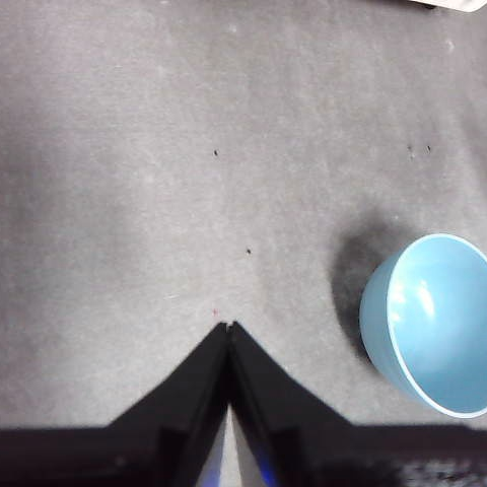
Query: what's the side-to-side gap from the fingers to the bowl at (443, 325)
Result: right by 6.7 inches
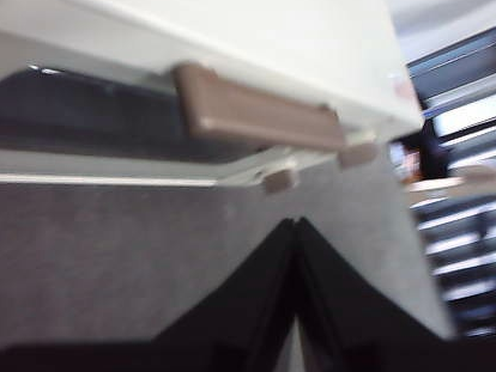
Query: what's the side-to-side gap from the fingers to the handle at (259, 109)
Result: left by 0.7 inches
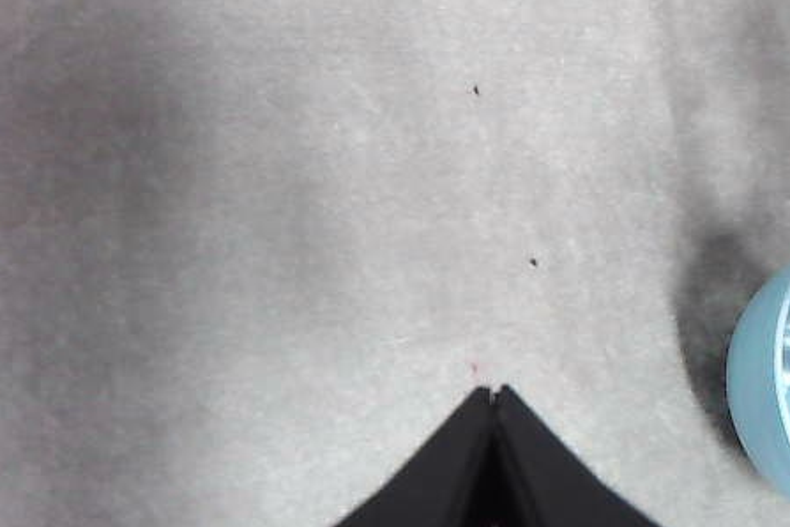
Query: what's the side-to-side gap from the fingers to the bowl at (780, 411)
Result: right by 4.1 inches
